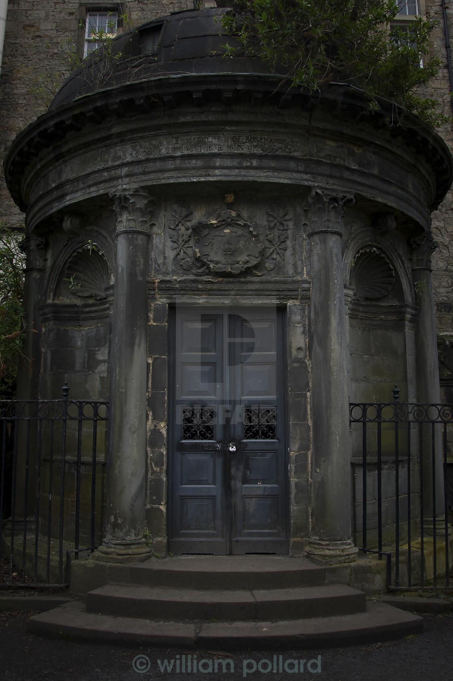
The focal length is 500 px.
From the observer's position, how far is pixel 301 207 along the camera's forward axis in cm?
584

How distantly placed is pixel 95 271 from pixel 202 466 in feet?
9.67

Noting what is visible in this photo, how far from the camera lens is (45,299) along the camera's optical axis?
6863 mm

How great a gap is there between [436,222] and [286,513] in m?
8.20

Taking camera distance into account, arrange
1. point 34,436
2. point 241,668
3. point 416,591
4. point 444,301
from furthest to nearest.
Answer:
point 444,301
point 34,436
point 416,591
point 241,668

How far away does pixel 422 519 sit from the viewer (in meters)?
5.48

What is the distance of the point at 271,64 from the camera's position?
18.5 feet

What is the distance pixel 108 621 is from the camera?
4.40m

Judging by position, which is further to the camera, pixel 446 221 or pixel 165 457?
pixel 446 221

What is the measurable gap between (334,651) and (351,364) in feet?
10.2

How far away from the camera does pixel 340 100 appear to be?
5402 millimetres

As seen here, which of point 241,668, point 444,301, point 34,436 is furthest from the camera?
point 444,301

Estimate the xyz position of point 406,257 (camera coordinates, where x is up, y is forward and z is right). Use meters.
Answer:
(1.16, 7.00, 2.52)

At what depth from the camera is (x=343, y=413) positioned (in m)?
5.42

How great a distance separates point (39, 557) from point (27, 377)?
233cm

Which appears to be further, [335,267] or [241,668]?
[335,267]

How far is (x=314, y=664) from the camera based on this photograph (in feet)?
12.8

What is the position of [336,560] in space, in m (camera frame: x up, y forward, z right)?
(-2.21, 5.03, 1.10)

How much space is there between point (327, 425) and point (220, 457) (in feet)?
4.06

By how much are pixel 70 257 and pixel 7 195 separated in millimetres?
6149

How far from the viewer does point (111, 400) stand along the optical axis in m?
5.48

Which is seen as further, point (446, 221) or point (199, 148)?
point (446, 221)

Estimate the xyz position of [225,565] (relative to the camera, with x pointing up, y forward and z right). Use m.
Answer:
(-2.26, 5.02, -0.01)
